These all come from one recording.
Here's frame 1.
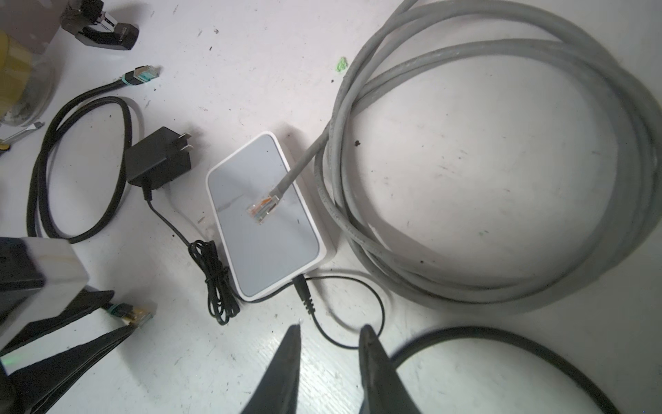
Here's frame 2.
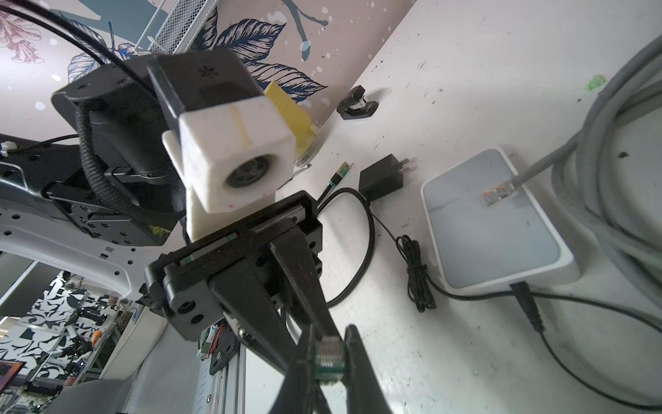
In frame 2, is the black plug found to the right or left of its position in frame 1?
Right
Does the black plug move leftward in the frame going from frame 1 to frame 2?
No
